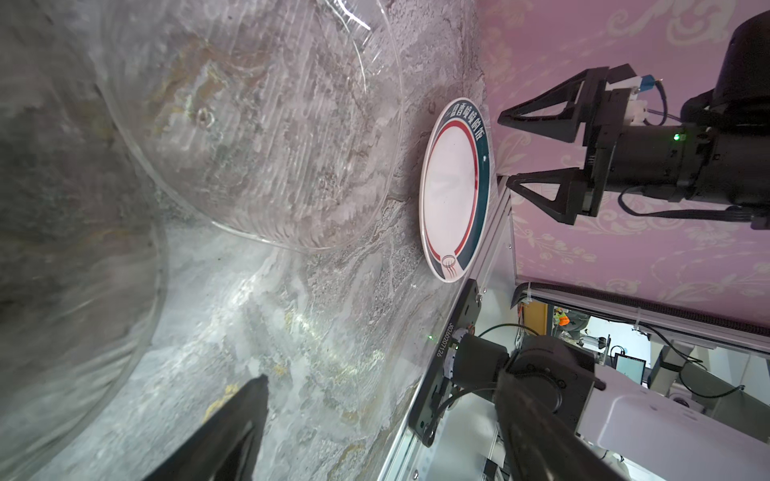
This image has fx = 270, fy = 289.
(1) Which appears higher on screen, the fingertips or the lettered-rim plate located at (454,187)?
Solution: The lettered-rim plate located at (454,187).
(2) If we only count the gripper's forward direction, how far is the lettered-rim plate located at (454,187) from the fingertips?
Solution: 9.8 inches.
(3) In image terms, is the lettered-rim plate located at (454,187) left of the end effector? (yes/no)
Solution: No.
